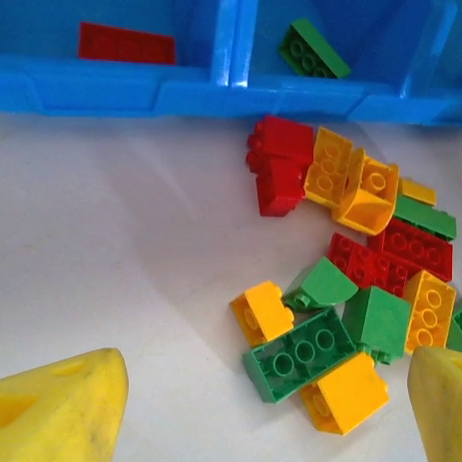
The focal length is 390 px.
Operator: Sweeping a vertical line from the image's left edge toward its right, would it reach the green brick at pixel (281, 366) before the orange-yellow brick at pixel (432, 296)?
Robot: Yes.
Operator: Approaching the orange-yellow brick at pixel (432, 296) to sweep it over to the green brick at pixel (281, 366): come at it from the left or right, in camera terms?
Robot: Right.
